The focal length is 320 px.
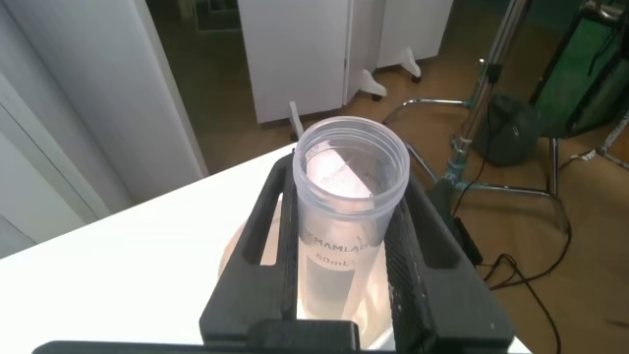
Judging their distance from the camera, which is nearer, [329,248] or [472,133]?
[329,248]

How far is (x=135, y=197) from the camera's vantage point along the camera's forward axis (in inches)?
44.13

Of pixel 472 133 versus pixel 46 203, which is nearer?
pixel 46 203

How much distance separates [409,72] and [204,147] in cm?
114.5

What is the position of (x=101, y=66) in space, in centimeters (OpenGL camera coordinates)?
(-49.3, 26.6, -73.9)

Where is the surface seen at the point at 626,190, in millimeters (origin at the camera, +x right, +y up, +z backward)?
(1183, -37, -1190)

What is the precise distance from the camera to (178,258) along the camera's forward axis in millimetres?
229

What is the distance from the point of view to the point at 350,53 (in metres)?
1.30

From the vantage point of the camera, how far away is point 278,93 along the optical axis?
1.33 meters

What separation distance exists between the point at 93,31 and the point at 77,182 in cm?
32.7

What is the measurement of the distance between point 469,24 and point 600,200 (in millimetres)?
1531

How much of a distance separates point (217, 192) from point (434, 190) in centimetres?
81.8

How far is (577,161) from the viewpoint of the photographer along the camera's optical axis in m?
1.28

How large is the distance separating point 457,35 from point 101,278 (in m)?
2.35

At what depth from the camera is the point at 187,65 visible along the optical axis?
6.166 feet

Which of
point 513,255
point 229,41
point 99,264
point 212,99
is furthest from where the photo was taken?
point 229,41

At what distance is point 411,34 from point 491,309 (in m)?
1.85

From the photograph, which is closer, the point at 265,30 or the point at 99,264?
the point at 99,264

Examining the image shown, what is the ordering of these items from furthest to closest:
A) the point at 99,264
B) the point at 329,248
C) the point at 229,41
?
the point at 229,41 → the point at 99,264 → the point at 329,248

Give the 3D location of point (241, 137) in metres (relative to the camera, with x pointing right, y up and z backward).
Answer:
(-0.321, 0.195, -1.444)

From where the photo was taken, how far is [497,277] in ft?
3.15

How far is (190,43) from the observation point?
2.07m

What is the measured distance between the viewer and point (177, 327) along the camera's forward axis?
0.20 metres
